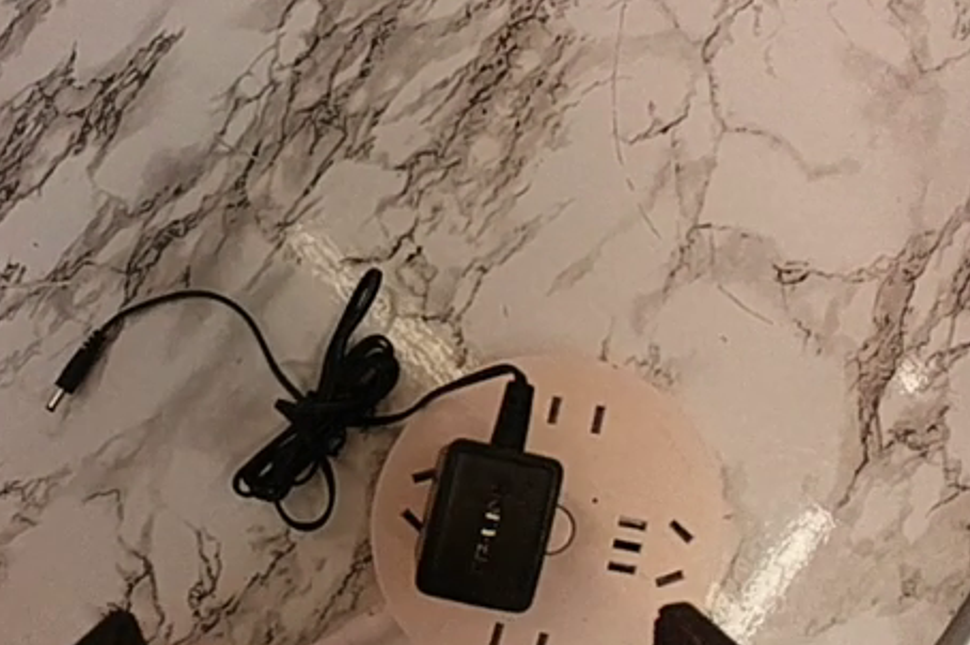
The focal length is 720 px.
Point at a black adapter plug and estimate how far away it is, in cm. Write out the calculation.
Position in the image: (496, 492)
Opposite edges: (437, 479), (554, 505)
Span in pixels = √((554 - 437)² + (505 - 479)²) = 120 px
Real span ≈ 2.5 cm
Depth = focal length × real span / span in pixels = 720 × 2.5 / 120 = 15.0 cm
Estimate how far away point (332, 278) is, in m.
0.251
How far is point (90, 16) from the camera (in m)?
0.310
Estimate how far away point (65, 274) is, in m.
0.272
